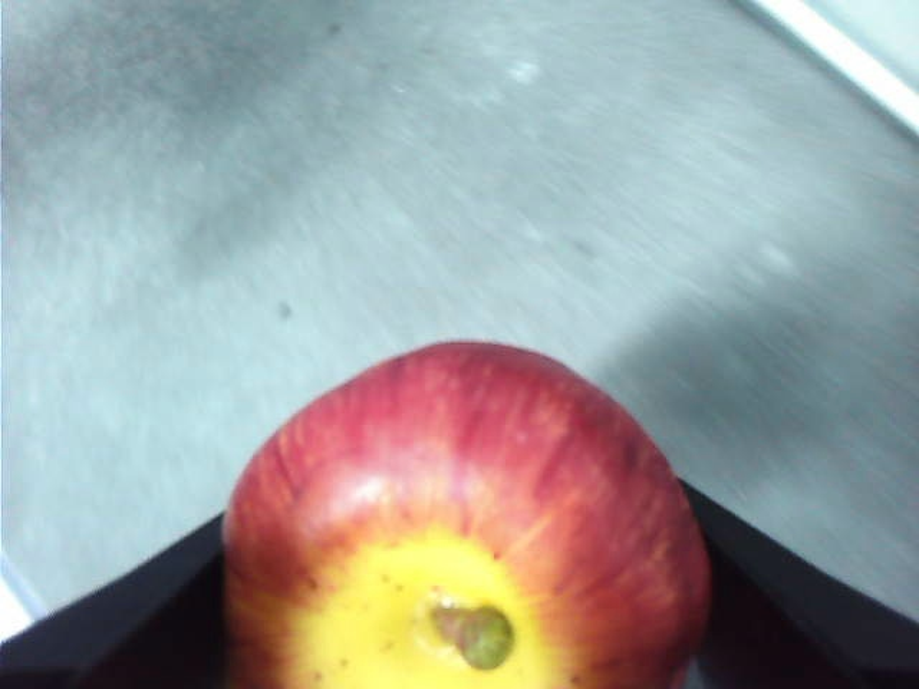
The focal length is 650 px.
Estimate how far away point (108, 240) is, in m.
0.273
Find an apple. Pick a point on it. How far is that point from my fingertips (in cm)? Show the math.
Where the fingertips would meet: pixel (476, 497), depth ≈ 12.3 cm
Apple: pixel (464, 520), depth ≈ 7.3 cm
Forward = object depth - fingertip depth = 7.3 - 12.3 = -5.0 cm
Right of the fingertips ≈ -0.2 cm
Down from the fingertips ≈ -1.0 cm
Total distance = √(forward² + right² + down²) = √((-5.0)² + (-0.2)² + (-1.0)²) = 5.1 cm
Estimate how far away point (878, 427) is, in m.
0.220
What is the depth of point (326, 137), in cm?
26.4
